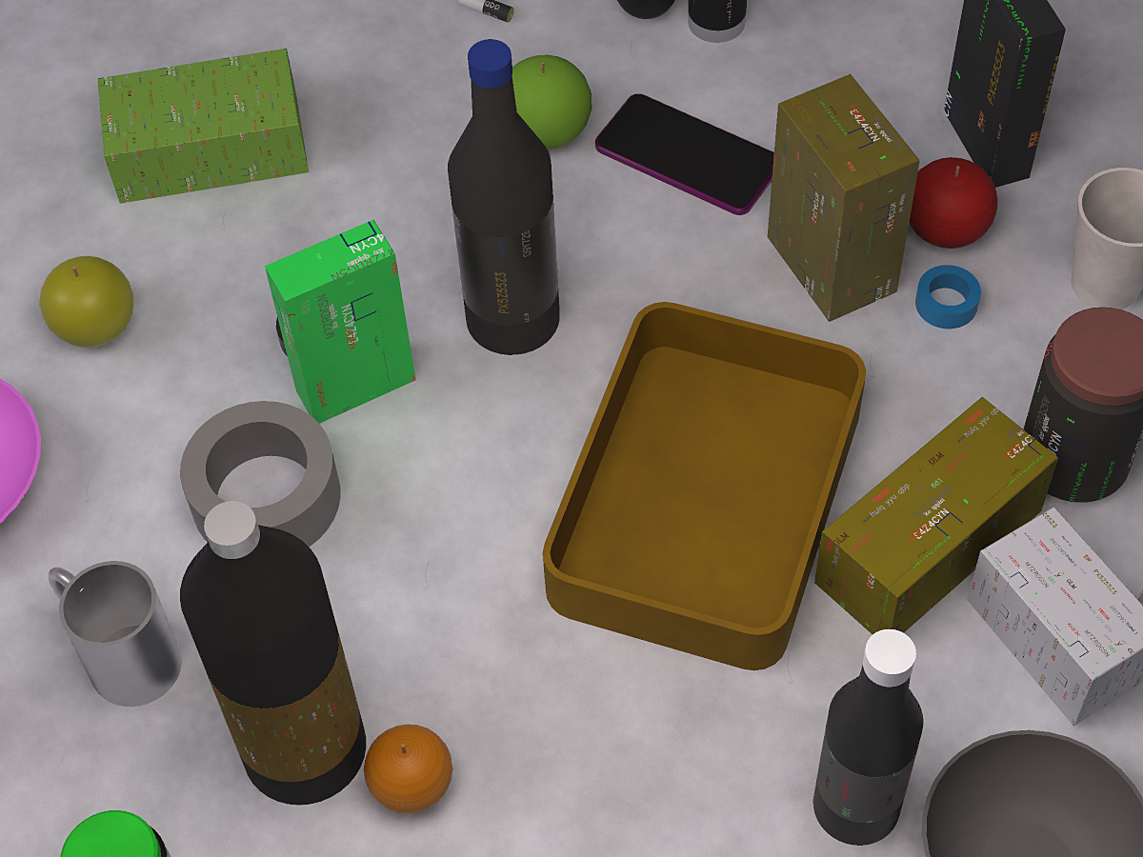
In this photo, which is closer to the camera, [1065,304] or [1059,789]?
[1059,789]

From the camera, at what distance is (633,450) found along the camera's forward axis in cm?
156.4

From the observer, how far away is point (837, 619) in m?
1.483

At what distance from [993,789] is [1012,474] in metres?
0.226

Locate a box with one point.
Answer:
(840, 196)

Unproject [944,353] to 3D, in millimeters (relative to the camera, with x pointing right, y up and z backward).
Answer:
(295, 59, -1609)

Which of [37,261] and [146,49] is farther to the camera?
[146,49]

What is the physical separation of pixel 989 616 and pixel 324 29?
803 millimetres

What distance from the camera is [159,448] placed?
158.2cm

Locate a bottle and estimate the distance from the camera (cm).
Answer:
[503, 214], 147.4 cm

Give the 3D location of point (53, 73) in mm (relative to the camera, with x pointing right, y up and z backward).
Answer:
(-460, 315, -1804)

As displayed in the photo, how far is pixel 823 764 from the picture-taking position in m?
1.332

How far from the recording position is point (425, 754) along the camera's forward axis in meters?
1.375

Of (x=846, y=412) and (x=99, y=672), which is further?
(x=846, y=412)

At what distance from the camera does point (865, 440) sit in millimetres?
1567

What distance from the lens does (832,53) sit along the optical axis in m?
1.790

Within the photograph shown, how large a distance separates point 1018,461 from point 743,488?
209mm

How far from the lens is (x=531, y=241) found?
4.957 ft

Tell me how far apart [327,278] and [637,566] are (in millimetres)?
311
